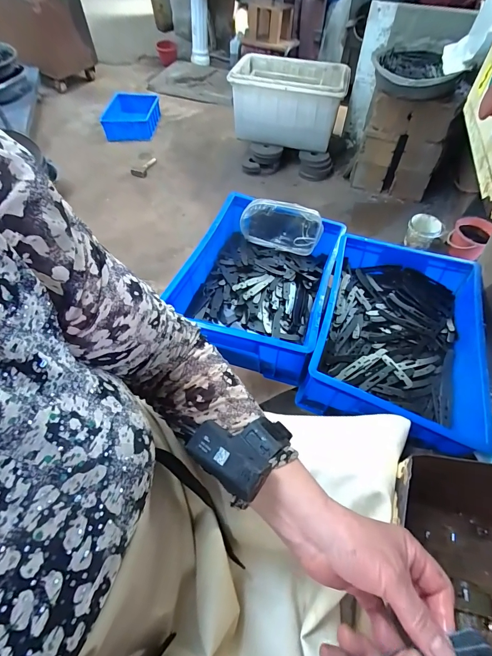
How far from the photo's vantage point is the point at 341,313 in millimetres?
706

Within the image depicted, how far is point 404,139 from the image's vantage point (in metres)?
1.83

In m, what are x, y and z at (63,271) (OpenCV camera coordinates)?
(-0.107, -0.034, 0.200)

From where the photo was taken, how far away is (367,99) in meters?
1.87

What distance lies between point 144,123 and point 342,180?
4.835 feet

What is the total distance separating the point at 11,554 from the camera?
182 mm

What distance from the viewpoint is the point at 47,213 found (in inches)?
7.60

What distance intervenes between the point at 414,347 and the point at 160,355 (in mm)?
577

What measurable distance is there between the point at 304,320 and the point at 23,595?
61.1 cm

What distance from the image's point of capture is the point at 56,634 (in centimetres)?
18.9

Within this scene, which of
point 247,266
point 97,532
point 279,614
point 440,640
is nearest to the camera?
point 97,532

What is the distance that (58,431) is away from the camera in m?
0.20

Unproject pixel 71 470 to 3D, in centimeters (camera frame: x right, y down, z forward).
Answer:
(-10.2, 8.3, 20.5)

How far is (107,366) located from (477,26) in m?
2.20

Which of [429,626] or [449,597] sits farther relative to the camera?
[449,597]

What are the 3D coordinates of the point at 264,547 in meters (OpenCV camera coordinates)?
(0.025, 0.278, 0.436)

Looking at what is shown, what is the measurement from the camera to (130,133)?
2.33 metres

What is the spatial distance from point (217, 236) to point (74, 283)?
2.093 ft

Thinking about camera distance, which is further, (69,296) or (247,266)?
(247,266)

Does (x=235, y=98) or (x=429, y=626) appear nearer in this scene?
(x=429, y=626)

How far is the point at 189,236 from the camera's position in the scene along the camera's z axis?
186.7 cm

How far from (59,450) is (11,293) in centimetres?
9.4

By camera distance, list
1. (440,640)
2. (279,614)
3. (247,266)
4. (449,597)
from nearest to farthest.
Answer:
(440,640) < (449,597) < (279,614) < (247,266)
